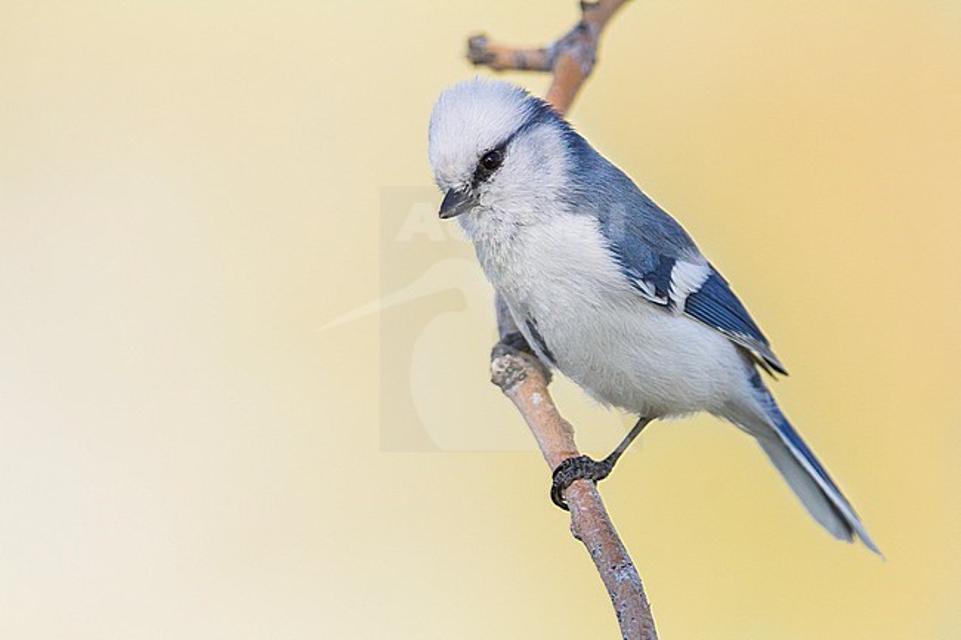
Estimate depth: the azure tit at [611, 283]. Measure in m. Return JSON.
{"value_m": 0.337}
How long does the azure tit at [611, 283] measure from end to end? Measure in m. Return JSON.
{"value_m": 0.123}
